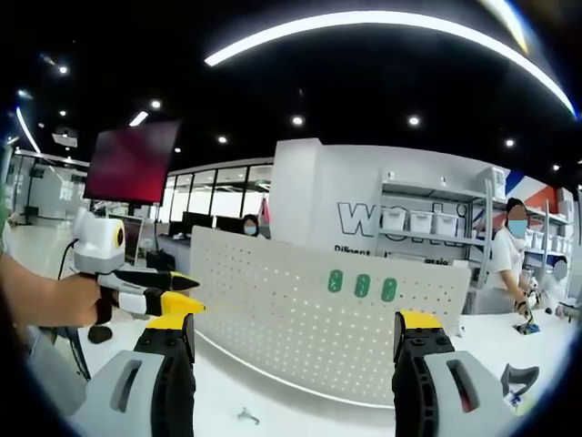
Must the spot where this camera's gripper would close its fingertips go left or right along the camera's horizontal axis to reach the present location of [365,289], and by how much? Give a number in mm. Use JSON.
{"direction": "right", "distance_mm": 119}

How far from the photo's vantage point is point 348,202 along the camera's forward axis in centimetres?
272.0

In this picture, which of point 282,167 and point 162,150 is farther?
point 282,167

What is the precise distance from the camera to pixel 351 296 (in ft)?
1.09

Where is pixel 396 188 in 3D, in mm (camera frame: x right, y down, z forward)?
(1252, -447, 2095)

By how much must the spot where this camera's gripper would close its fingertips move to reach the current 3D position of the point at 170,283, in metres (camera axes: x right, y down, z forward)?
(-0.191, 0.030, 0.102)

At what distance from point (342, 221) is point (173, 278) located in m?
2.66

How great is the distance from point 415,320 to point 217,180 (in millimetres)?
5001

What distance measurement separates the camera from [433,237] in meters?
1.72

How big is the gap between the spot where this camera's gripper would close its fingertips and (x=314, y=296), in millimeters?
252

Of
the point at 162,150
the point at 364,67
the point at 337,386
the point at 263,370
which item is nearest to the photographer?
the point at 337,386

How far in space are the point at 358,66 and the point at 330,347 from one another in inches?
100.28

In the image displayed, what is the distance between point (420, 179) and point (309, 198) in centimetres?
168.6

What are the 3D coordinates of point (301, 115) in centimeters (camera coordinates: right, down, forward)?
(12.5, -181.9, 280.6)

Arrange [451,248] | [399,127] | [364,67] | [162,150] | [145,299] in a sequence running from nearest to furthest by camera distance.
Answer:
1. [145,299]
2. [162,150]
3. [364,67]
4. [451,248]
5. [399,127]

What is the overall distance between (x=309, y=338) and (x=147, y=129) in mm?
928

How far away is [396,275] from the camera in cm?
30.0

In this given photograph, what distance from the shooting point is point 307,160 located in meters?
2.77

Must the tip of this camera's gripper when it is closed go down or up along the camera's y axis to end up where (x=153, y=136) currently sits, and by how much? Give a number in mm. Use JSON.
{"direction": "up", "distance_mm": 417}

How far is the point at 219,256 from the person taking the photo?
0.48 meters

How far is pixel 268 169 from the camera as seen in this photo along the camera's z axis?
389.3cm

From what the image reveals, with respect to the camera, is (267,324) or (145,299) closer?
(145,299)

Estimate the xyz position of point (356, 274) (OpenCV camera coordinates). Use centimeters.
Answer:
(11.4, 9.0, 33.2)

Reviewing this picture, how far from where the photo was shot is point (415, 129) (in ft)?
7.45

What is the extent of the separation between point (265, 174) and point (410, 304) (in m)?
3.92

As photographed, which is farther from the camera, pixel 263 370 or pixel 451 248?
pixel 451 248

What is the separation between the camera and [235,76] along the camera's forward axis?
204.6 centimetres
